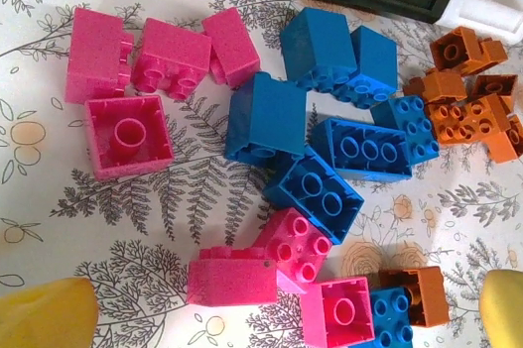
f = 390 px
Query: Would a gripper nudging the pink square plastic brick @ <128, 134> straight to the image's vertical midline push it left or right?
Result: right
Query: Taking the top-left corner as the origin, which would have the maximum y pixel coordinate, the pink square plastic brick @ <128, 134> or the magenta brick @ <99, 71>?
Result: the pink square plastic brick
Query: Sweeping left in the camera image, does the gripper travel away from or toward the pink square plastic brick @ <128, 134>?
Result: toward
